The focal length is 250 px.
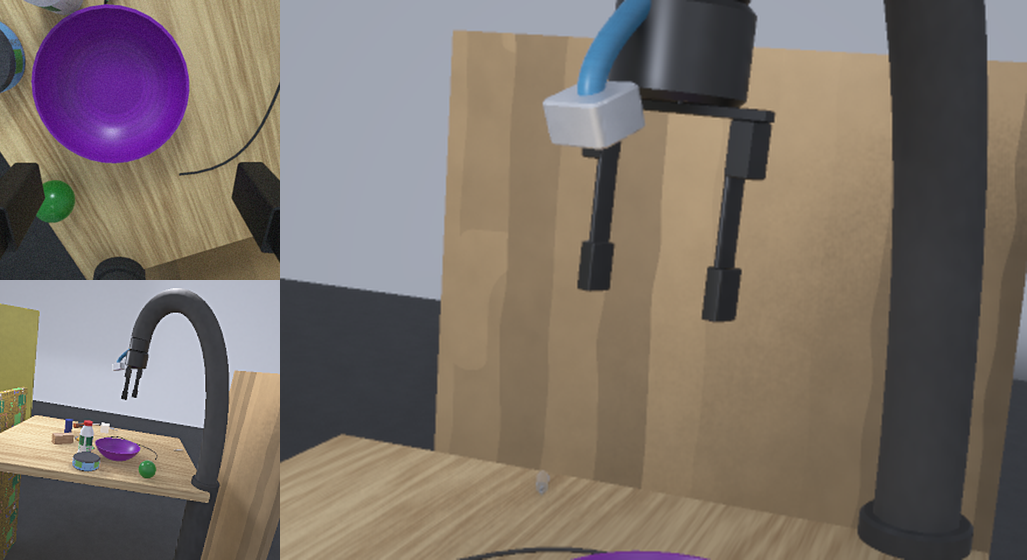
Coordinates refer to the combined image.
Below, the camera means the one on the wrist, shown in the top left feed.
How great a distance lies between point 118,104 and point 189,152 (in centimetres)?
11.9

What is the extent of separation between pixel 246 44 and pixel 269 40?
2.7 centimetres

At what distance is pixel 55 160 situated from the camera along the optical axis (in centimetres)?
34.1

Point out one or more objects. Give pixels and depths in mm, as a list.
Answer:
- bowl (110, 84): 301 mm
- ball (56, 201): 307 mm

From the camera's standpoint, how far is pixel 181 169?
1.155 ft

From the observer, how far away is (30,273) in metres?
1.471

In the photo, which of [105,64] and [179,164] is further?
[179,164]

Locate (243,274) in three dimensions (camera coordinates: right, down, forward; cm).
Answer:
(23.5, 30.4, 56.5)

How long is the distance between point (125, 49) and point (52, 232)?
1.330 meters

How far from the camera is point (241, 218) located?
0.387m

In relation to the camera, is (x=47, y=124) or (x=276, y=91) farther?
(x=276, y=91)

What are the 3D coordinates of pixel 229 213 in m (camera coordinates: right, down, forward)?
(0.137, 0.114, 0.383)

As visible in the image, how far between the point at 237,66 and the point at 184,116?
3.36 inches

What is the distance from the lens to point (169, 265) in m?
0.657

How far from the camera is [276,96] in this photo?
31.3 cm

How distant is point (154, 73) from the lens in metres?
0.292

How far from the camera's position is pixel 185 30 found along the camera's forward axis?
0.285 metres
